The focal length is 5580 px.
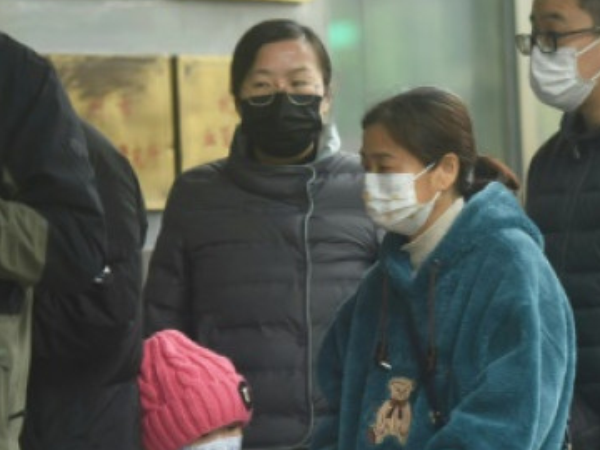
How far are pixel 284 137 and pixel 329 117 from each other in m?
0.47

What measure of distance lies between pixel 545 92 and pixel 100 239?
2236 millimetres

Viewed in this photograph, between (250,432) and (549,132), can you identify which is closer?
(250,432)

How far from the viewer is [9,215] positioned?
1026cm

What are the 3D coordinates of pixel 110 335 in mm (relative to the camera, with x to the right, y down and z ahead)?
(-389, 228, 11470)

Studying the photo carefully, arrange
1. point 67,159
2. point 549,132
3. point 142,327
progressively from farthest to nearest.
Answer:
point 549,132, point 142,327, point 67,159

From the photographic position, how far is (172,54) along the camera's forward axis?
1522cm

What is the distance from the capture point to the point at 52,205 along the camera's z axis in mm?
10527

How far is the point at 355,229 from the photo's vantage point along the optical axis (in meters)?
13.7

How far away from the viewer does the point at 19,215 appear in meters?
10.3

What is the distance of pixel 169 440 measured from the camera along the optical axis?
40.3 ft

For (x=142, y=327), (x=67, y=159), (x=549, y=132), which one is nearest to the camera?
(x=67, y=159)

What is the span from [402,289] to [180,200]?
2070 millimetres

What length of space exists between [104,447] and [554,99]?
64.5 inches

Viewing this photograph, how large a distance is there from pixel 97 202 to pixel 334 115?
5819 millimetres

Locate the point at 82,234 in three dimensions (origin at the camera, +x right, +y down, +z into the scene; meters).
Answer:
(-0.41, 0.02, 10.57)

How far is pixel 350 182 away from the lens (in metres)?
13.8

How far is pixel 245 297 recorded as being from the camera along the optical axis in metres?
13.6

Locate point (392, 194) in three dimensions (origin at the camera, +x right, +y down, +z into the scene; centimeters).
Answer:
(20, -7, 1179)

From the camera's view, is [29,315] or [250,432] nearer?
[29,315]

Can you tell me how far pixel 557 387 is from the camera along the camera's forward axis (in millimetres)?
11473

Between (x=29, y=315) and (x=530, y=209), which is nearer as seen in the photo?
(x=29, y=315)

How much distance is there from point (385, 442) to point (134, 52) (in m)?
3.46
